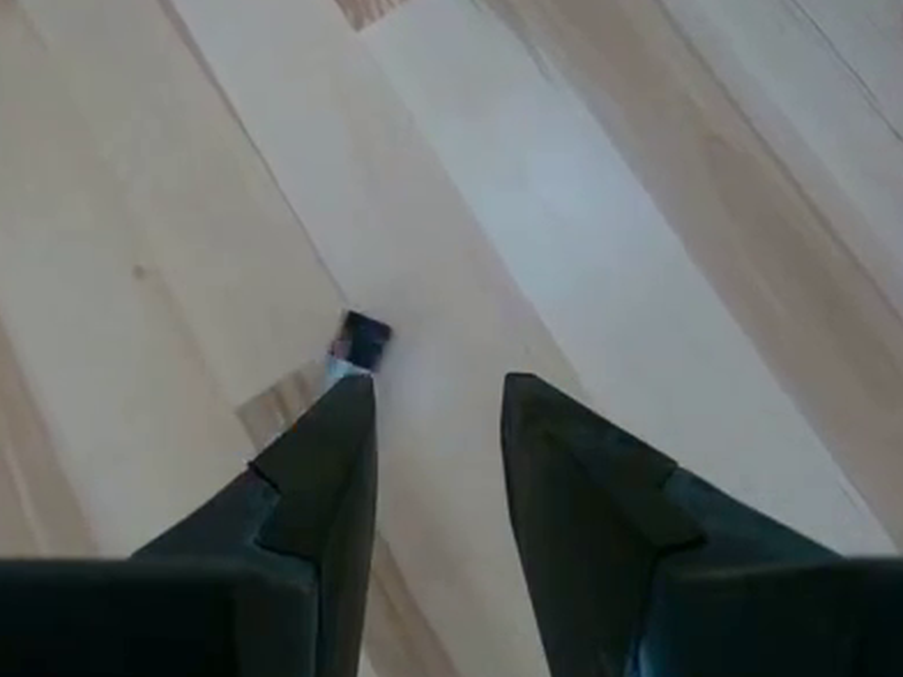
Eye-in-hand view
Operator: how far do I still have to push forward to be even with the tiny dark battery @ 360,339
(A) 0.097 meters
(B) 0.211 meters
Robot: (A) 0.097 meters
Operator: Relative to where the hand is now, is the tiny dark battery @ 360,339 left or right?
(A) right
(B) left
Robot: (B) left
